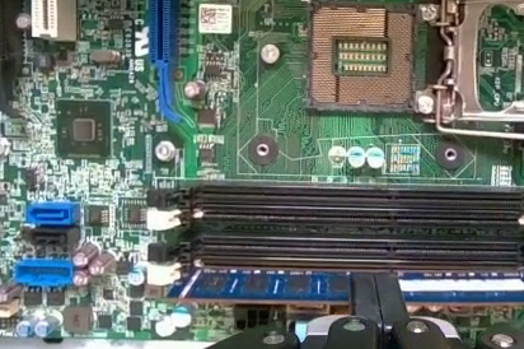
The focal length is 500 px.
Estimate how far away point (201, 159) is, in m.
0.20
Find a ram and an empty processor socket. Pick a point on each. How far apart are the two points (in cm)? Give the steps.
Ram: at (464, 285), depth: about 18.0 cm
Empty processor socket: at (363, 51), depth: about 19.7 cm
Difference across the image: about 9.4 cm
Depth difference = 19.7 - 18.0 = 1.7 cm
Total distance = sqrt(difference across the image^2 + depth difference^2) = sqrt(9.4^2 + 1.7^2) = 9.6 cm
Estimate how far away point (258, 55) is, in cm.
19.8
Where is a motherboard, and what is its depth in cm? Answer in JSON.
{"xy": [275, 66], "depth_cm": 19.8}
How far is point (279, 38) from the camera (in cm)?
19.7
